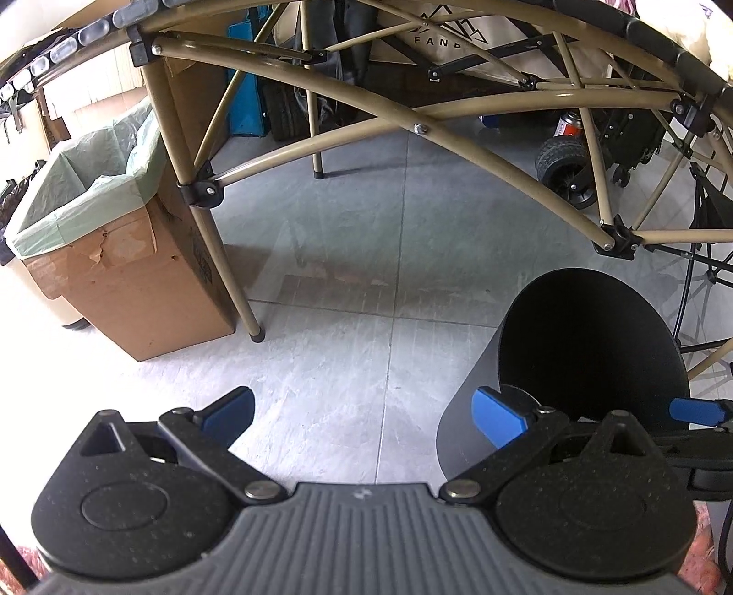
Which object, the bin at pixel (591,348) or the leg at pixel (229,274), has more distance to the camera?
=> leg
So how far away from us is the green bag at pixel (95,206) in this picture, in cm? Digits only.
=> 25.4
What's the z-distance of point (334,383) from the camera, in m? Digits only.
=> 0.509
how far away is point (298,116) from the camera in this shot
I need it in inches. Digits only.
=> 30.0
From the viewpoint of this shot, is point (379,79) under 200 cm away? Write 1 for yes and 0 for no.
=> 1
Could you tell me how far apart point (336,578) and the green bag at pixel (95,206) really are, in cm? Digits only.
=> 37.1
